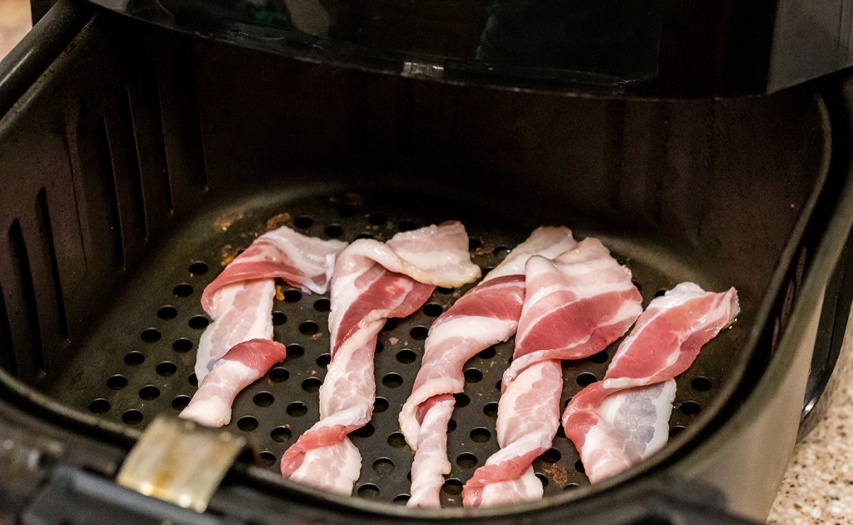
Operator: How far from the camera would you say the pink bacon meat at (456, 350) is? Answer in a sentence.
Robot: The pink bacon meat at (456, 350) appears at a camera distance of 55.6 centimetres.
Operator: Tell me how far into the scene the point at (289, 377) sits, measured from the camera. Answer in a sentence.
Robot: Along the camera's viewing axis, the point at (289, 377) is 56.2 centimetres out.
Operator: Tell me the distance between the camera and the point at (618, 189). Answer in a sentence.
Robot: The camera is separated from the point at (618, 189) by 59.5 centimetres.
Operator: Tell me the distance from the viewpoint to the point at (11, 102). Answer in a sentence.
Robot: As far as I can tell, the point at (11, 102) is 51.8 centimetres from the camera.
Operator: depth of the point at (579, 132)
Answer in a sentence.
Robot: The point at (579, 132) sits 58.8 centimetres from the camera.
